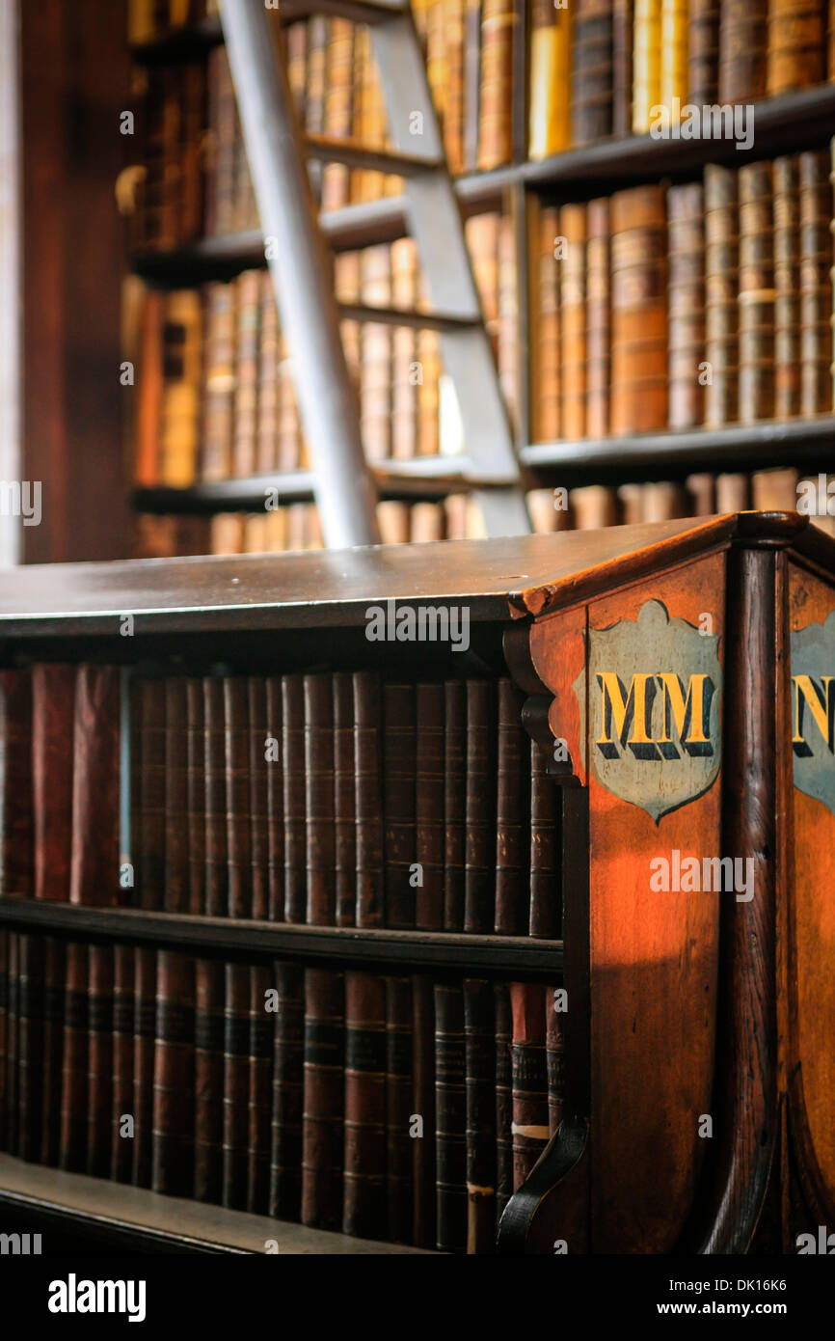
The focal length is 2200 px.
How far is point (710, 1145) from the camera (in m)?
1.930
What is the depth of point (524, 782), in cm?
191.9
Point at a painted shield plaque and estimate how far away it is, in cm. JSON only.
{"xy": [655, 708], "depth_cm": 188.0}
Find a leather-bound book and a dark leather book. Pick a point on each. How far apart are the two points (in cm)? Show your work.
Leather-bound book: at (480, 1114), depth ≈ 193.7 cm
Dark leather book: at (363, 1107), depth ≈ 200.3 cm
Offset in the image plane ≈ 10.4 cm
Depth offset = 200.3 − 193.7 = 6.6 cm
Total distance = √(offset in the image plane² + depth offset²) = √(10.4² + 6.6²) = 12.3 cm
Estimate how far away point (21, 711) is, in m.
2.264
